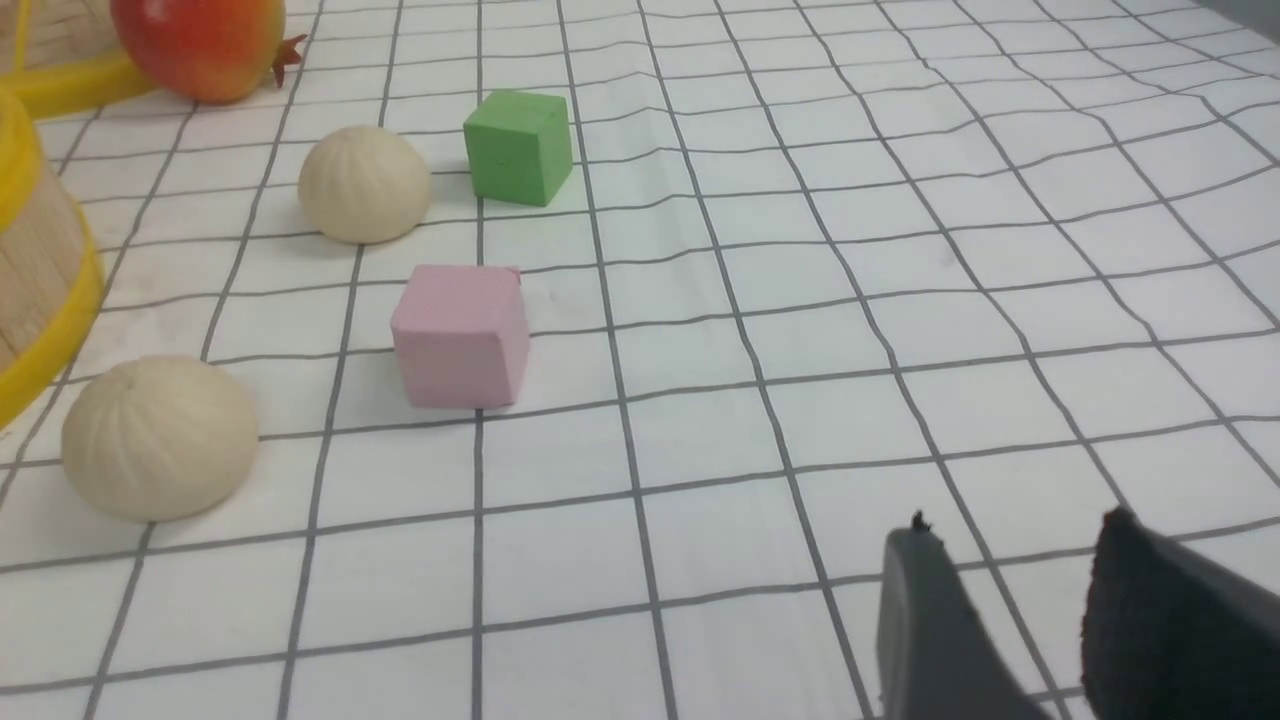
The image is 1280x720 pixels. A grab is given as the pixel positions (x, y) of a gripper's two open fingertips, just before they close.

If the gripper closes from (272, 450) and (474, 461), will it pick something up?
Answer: No

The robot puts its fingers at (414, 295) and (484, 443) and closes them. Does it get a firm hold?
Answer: Yes

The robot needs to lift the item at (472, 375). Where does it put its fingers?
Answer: [[385, 354], [555, 354]]

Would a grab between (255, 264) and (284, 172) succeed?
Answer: No

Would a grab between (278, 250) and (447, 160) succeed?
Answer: Yes

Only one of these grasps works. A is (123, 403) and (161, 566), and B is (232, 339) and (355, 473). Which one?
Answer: A

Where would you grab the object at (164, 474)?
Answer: [[62, 481], [281, 417]]

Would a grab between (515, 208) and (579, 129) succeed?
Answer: Yes

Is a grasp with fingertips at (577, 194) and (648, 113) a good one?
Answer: No

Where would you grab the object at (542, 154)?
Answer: [[445, 153], [604, 175]]

